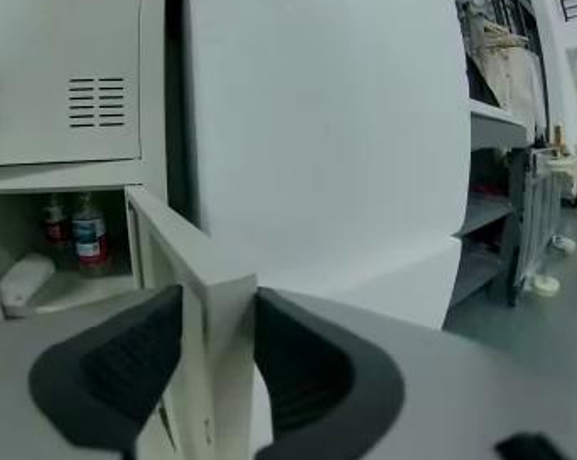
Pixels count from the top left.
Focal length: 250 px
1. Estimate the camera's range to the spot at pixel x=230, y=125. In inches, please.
10.2
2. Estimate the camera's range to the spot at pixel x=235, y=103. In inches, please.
10.0
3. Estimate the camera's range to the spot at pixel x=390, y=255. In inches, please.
17.5
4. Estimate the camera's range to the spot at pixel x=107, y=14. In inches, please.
7.1
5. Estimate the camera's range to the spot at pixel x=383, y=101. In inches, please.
13.5
